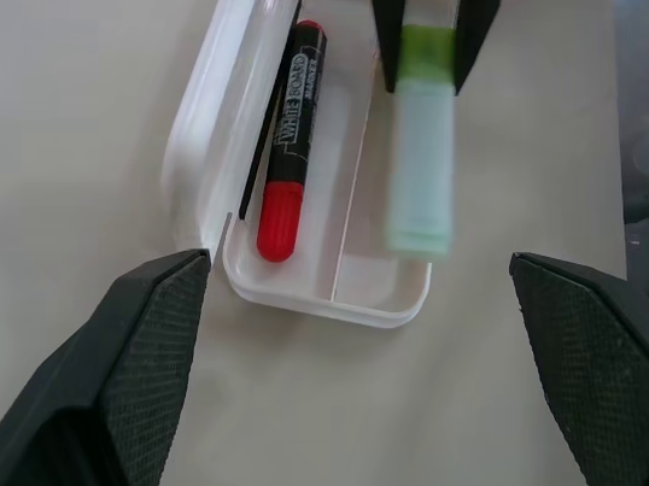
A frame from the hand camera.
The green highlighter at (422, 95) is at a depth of 0.21 metres.
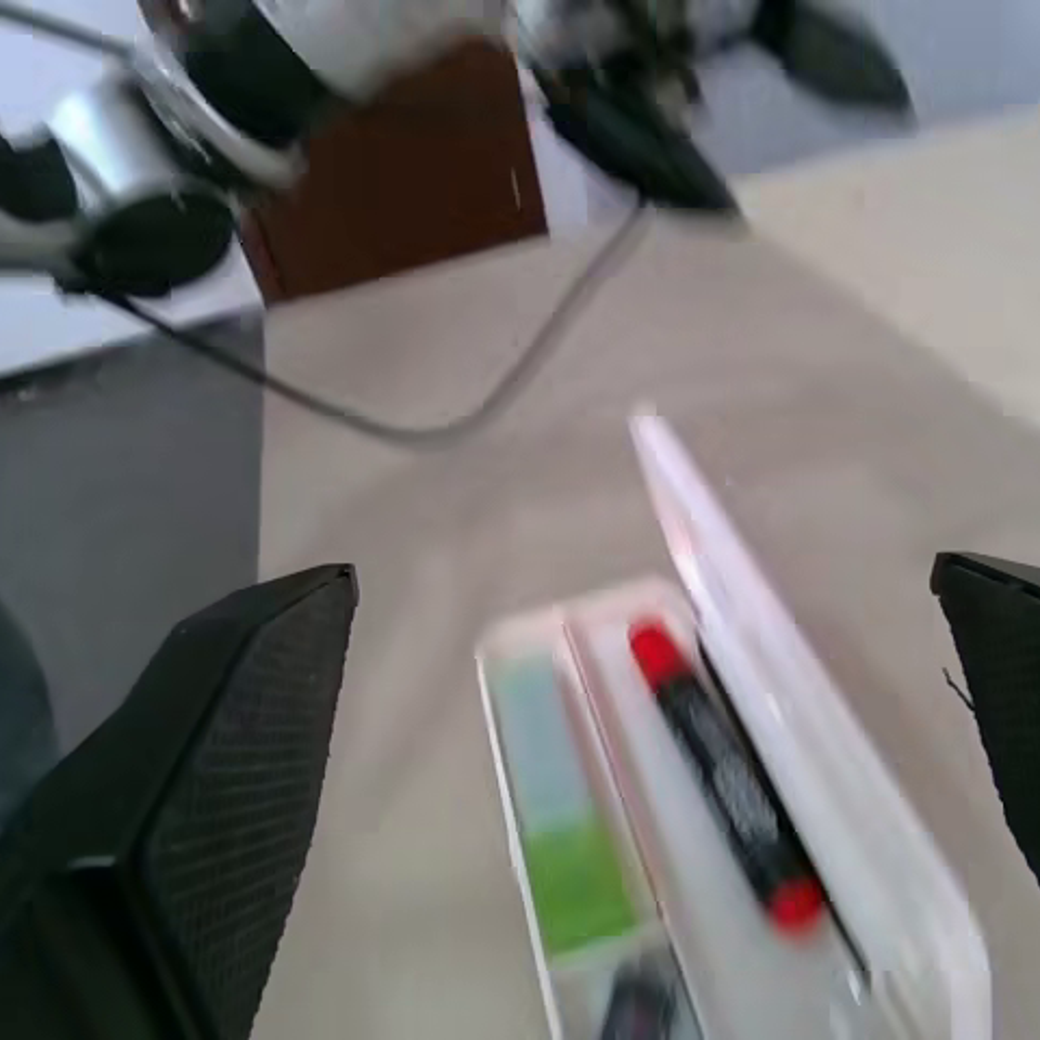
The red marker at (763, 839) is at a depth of 0.26 metres.
